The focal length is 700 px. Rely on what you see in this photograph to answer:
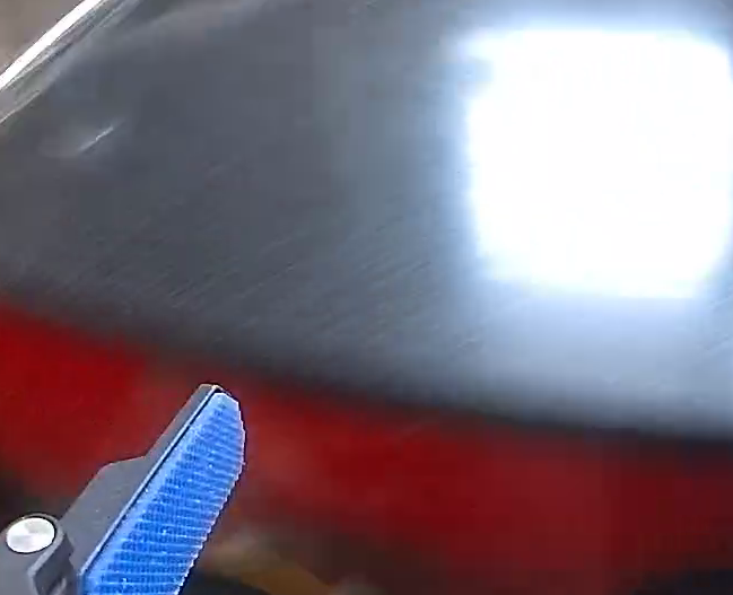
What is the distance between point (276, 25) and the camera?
35.1 cm

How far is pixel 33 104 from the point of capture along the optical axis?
1.114 ft

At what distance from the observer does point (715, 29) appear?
29.5 centimetres

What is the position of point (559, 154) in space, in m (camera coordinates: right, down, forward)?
(0.073, -0.054, 0.251)

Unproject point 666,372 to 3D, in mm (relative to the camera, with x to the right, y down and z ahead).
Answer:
(85, 23, 185)

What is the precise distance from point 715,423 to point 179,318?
0.168 m

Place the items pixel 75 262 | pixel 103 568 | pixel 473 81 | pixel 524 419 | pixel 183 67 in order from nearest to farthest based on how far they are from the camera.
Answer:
pixel 103 568 → pixel 524 419 → pixel 75 262 → pixel 473 81 → pixel 183 67

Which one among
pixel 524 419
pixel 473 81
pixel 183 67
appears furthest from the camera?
pixel 183 67

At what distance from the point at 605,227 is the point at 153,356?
16.2 centimetres

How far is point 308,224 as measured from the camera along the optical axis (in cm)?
24.7

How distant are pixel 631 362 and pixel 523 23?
0.202 metres

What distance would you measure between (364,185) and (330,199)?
0.014 metres

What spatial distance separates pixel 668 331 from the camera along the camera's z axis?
0.194 metres

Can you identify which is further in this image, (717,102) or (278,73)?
(278,73)

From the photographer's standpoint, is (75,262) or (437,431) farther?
(75,262)

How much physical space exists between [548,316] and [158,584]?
148 millimetres

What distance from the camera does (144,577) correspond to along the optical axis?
0.283 feet

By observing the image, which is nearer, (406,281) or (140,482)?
(140,482)

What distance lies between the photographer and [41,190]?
286 millimetres

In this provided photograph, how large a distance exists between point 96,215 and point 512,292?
16.8 centimetres

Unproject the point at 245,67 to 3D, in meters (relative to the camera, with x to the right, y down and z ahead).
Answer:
(-0.062, -0.110, 0.325)

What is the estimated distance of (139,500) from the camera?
91mm

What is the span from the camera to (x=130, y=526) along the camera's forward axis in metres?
0.086
